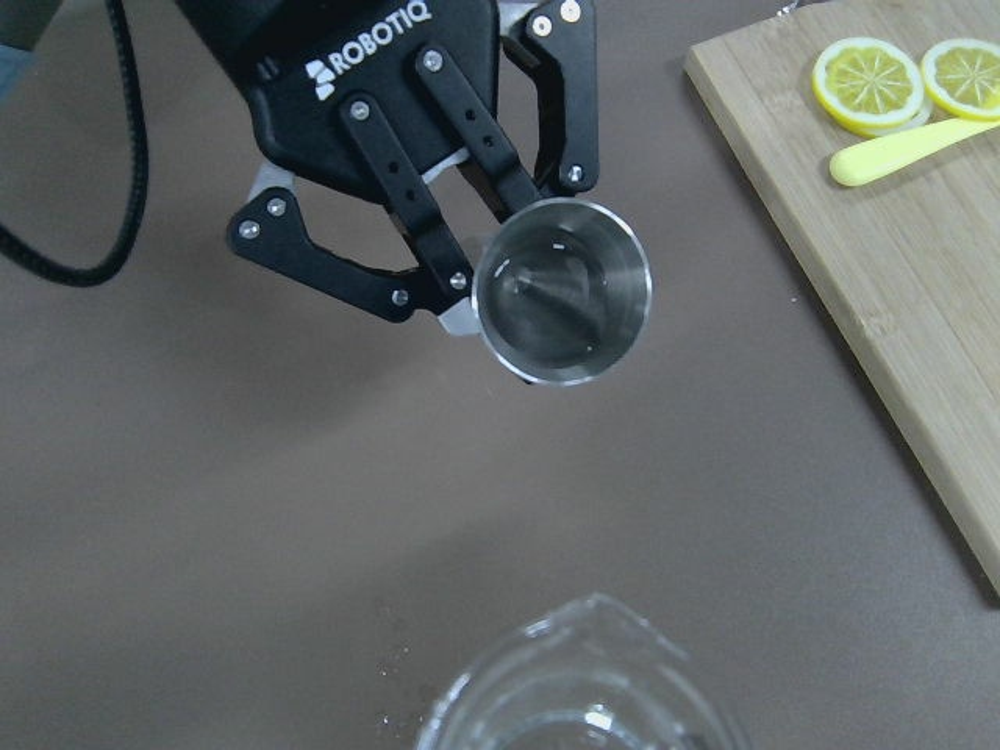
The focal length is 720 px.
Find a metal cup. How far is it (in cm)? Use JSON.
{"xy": [564, 282], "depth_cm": 20.7}
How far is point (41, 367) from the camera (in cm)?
36.6
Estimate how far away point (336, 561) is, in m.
0.338
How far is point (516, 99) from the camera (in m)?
0.419
